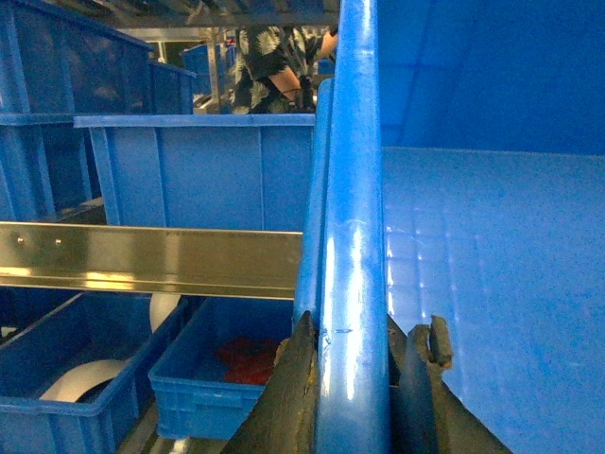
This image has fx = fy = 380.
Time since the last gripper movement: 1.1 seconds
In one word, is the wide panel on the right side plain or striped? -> Plain
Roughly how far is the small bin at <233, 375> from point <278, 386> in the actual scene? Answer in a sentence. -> A straight line from the small bin at <233, 375> to point <278, 386> would be 1070 mm long.
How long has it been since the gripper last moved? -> It has been 1.1 seconds since the gripper last moved.
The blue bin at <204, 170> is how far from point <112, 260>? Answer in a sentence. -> distance from point <112, 260> to the blue bin at <204, 170> is roughly 179 mm
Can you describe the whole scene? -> Blue plastic bins sit on a rack with a horizontal metal beam running across the left side. A large blue surface fills the right side, with a thick, shiny blue edge running from top to bottom near the middle. Some items can be seen in the bins, including something red in a lower one, and dark gripper parts show at the bottom.
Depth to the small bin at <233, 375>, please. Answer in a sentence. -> Along the camera's viewing axis, the small bin at <233, 375> is 1060 mm out.
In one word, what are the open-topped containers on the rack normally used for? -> Storage
